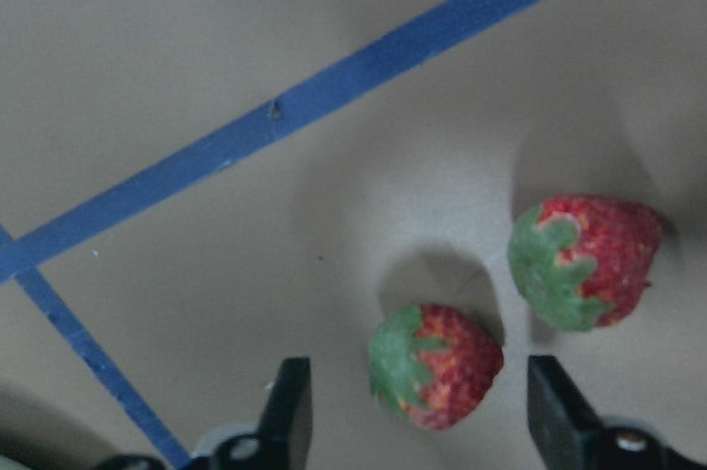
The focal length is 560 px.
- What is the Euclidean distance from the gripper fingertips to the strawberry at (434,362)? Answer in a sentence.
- The strawberry at (434,362) is 2.4 centimeters away.
